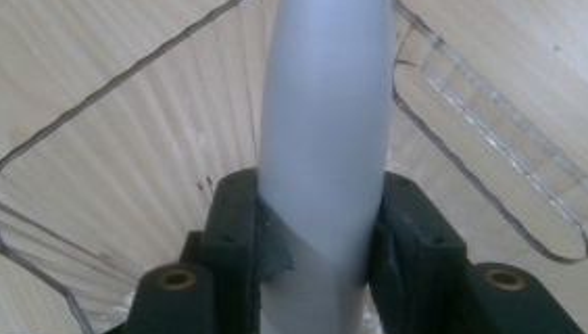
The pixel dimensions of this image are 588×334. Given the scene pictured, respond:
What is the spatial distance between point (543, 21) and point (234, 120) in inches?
6.86

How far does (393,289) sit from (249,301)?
0.086ft

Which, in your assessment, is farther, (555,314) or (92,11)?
(92,11)

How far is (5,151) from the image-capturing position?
20.2cm

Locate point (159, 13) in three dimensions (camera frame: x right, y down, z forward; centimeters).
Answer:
(-7.2, -8.1, 23.8)

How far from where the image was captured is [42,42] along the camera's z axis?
0.227 m

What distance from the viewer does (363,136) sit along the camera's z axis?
0.083 metres

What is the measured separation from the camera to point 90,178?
199mm

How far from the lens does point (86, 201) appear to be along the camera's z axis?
0.195m

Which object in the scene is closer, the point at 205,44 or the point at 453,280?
the point at 453,280

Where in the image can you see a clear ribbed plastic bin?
(88, 165)

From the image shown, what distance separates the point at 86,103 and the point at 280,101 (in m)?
0.165

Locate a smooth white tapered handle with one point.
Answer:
[326, 134]

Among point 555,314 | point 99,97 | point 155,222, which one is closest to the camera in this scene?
point 555,314

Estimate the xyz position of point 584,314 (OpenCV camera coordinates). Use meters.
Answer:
(0.118, 0.060, 0.189)

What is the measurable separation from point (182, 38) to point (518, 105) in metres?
0.171

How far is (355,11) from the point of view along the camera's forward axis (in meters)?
0.077

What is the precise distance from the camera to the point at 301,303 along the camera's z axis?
3.59 inches

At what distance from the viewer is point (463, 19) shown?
24.8 cm
